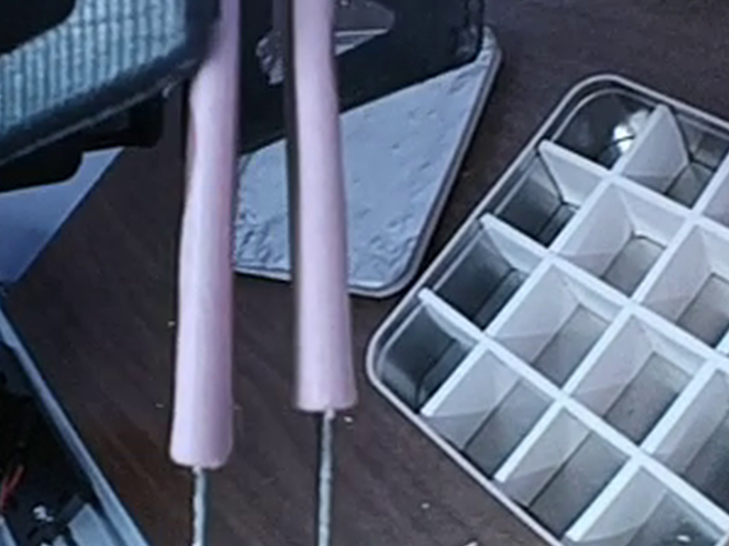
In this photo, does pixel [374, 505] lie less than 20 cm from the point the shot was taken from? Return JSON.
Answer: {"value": false}
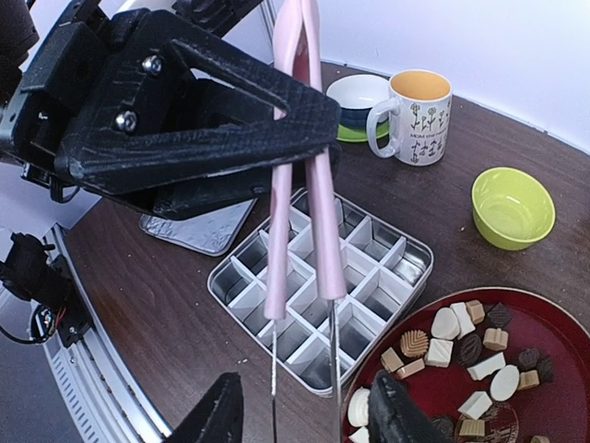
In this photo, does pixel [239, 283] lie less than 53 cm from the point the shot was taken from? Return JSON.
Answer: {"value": true}
